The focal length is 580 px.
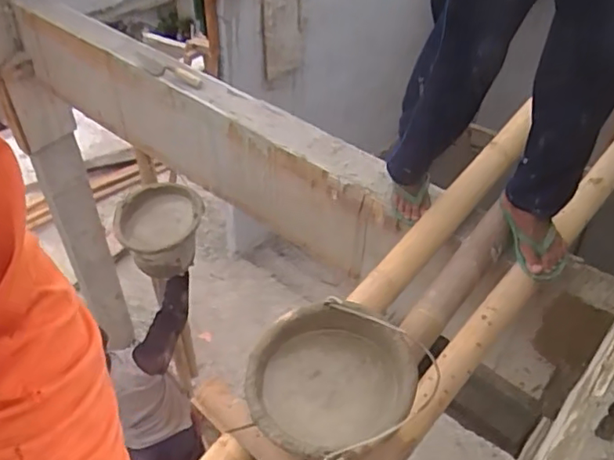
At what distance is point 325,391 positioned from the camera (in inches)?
39.94

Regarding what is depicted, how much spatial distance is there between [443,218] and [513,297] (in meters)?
0.293

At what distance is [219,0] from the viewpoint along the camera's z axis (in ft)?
8.538

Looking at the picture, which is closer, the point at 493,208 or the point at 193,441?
the point at 493,208

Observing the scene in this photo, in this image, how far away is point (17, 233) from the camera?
0.277 m

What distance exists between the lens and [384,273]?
1.331 metres

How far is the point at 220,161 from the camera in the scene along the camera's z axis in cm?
186.6

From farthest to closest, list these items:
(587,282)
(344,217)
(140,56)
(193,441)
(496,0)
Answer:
(193,441), (140,56), (344,217), (587,282), (496,0)

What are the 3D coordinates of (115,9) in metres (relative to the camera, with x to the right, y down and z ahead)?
(-0.822, -0.947, 2.505)

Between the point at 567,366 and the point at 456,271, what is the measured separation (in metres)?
0.358

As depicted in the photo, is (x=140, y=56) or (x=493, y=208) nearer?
(x=493, y=208)

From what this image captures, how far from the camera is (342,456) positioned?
0.906m

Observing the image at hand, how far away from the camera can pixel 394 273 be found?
1352 millimetres

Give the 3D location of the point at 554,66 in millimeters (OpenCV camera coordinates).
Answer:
(500, -331, 1182)

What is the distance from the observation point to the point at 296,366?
1.057 m

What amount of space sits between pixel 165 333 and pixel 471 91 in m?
1.368

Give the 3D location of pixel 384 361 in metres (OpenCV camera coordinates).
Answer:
(0.140, 0.235, 1.046)

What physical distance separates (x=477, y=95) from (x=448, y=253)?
17.36 inches

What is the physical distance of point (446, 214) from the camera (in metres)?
1.476

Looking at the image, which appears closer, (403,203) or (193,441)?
(403,203)

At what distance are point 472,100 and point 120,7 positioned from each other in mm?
1910

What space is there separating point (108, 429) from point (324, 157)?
4.465ft

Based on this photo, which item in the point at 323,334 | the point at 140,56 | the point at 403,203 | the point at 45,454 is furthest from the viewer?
the point at 140,56
